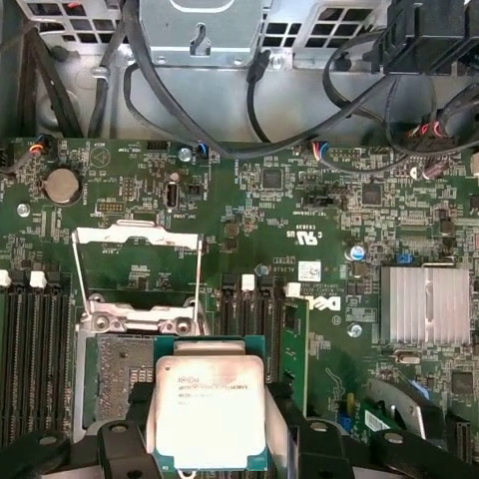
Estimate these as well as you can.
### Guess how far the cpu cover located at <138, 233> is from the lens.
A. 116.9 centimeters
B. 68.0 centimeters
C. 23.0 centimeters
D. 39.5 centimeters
C.

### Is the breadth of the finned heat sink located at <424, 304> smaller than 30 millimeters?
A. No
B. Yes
A.

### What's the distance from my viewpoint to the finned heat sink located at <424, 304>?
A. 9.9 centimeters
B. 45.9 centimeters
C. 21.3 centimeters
C.

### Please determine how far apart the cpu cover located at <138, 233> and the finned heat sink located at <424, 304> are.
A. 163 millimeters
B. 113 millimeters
A.

